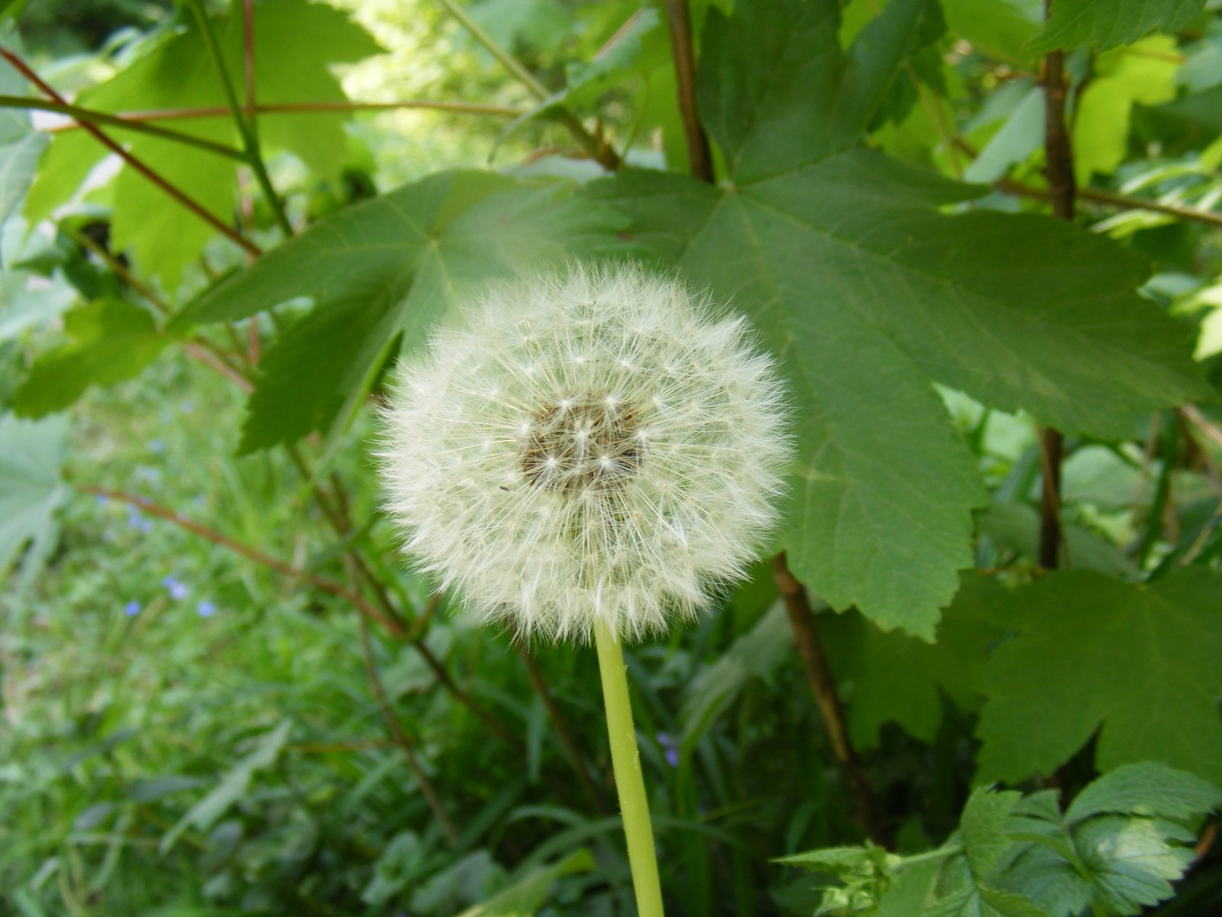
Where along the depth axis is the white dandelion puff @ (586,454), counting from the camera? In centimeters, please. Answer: 15.4
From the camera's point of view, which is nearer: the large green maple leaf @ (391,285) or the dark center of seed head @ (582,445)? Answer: dark center of seed head
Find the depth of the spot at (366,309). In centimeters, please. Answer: 19.2
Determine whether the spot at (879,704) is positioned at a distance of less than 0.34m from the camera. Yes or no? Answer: Yes.
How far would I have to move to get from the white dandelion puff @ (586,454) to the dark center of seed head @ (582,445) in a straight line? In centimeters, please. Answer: 0.1
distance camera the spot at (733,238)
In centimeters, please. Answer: 19.5
